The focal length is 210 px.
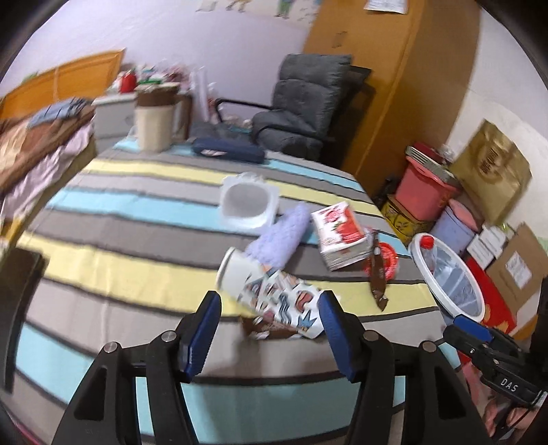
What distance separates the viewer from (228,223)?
0.773 ft

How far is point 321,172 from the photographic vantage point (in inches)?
17.94

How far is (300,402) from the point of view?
11.9 cm

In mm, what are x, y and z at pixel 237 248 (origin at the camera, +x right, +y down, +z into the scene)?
(-36, 9, 218)

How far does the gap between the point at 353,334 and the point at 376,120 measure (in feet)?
2.46

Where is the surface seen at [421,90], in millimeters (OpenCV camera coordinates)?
(560, -557, 481)

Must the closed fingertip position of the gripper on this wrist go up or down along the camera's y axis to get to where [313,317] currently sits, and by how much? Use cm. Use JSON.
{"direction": "down", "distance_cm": 2.4}

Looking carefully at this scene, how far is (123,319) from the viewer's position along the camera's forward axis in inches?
4.96

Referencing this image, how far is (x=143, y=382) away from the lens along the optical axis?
0.323ft

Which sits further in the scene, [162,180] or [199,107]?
[199,107]

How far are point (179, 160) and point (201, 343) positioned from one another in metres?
0.34

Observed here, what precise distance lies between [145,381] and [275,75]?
1.38m

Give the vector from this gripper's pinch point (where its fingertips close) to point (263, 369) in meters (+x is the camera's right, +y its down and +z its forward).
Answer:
(-0.006, 0.060, 0.003)

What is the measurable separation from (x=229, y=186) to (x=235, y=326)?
136mm

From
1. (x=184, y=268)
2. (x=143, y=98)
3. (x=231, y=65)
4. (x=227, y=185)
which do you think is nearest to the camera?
(x=184, y=268)

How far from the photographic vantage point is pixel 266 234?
0.22 metres

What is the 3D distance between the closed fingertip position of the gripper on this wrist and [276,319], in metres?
0.04

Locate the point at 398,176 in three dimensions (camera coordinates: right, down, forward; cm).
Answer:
(55.5, -27.8, 77.0)

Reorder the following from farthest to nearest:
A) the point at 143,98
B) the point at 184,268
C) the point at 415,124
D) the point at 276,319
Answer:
the point at 415,124
the point at 143,98
the point at 184,268
the point at 276,319

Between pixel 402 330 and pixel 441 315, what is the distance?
0.11m

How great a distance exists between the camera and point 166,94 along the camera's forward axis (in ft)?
0.88

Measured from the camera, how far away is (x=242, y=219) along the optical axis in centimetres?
23.6

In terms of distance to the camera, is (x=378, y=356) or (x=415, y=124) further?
(x=415, y=124)

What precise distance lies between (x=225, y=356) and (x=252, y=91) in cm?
128.8

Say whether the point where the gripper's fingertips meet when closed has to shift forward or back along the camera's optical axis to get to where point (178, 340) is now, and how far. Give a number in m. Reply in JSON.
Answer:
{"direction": "back", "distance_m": 0.059}

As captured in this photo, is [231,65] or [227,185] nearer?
[227,185]

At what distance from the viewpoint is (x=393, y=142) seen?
2.107 ft
